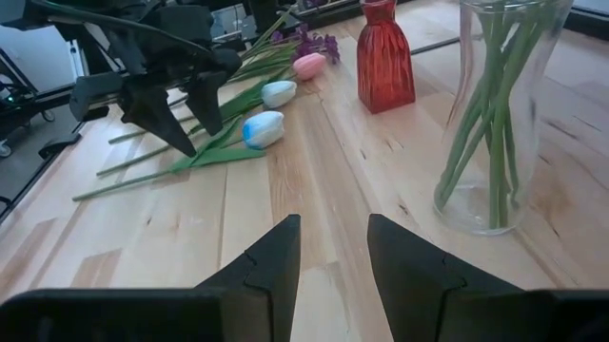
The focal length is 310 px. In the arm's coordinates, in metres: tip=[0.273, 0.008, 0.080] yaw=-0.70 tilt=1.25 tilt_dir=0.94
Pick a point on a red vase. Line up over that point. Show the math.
Red vase: at (385, 82)
Going straight down, the gripper lands at: (360, 341)
Offset right in the image ≈ 0.063 m
Offset up in the image ≈ 0.242 m
Image right, in the arm's axes = (cos(yaw), sin(yaw)) = (cos(-0.70), sin(-0.70)) = (0.765, -0.644)
Image up, in the arm's axes = (-sin(yaw), cos(yaw)) = (0.644, 0.765)
Move = offset right × image right + offset up × image up = 0.063 × (0.765, -0.644) + 0.242 × (0.644, 0.765) = (0.204, 0.145) m
Goal = tip + move = (0.273, 0.008) + (0.204, 0.145) = (0.477, 0.153) m
Length of the move = √(0.204² + 0.145²) = 0.250 m
Lined up to begin with (within 0.02 m)? 0.250 ≥ 0.02, so no
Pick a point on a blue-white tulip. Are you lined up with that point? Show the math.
Blue-white tulip: at (278, 90)
Going straight down, the gripper lands at: (360, 341)
Offset right in the image ≈ -0.062 m
Offset up in the image ≈ 0.294 m
Image right, in the arm's axes = (cos(yaw), sin(yaw)) = (cos(-0.70), sin(-0.70)) = (0.765, -0.644)
Image up, in the arm's axes = (-sin(yaw), cos(yaw)) = (0.644, 0.765)
Move = offset right × image right + offset up × image up = -0.062 × (0.765, -0.644) + 0.294 × (0.644, 0.765) = (0.142, 0.265) m
Goal = tip + move = (0.273, 0.008) + (0.142, 0.265) = (0.415, 0.273) m
Length of the move = √(0.142² + 0.265²) = 0.301 m
Lined up (within 0.02 m)? 0.301 ≥ 0.02, so no
